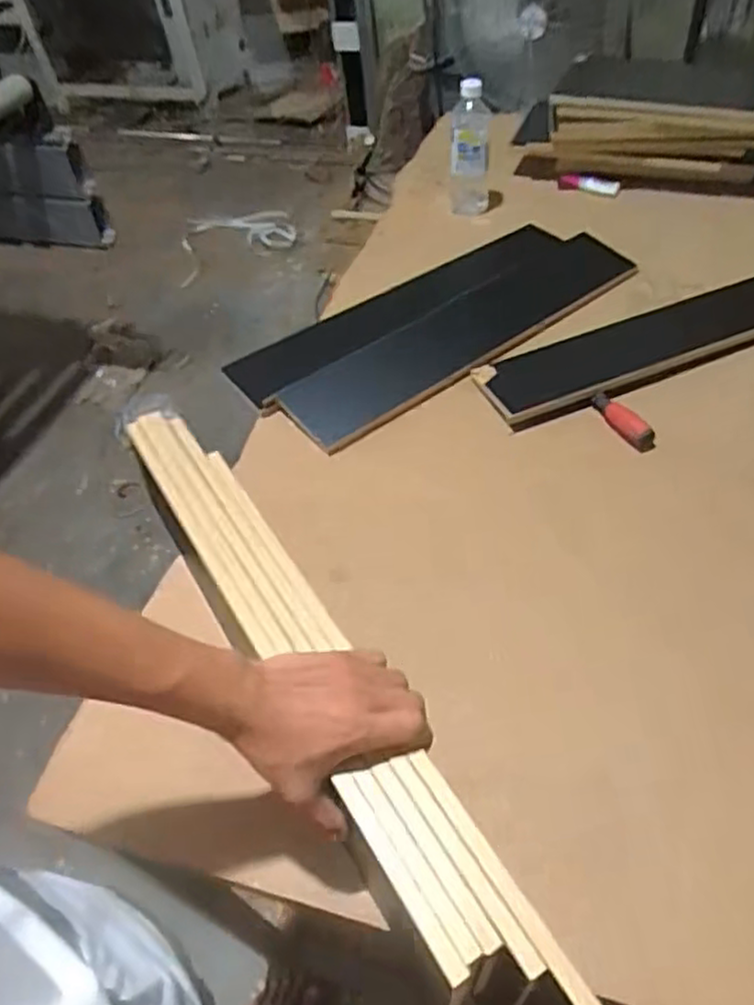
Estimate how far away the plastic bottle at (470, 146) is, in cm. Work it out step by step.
Opposite edges: (470, 77), (469, 216)
Physical span ~ 23.2 cm
Span in pixels = sqrt((470 - 469)**2 + (216 - 77)**2) = 139 px
Focal length ~ 690 px
Distance from the camera = focal length * physical span / span in pixels = 690 * 23.2 / 139 = 115.2 cm
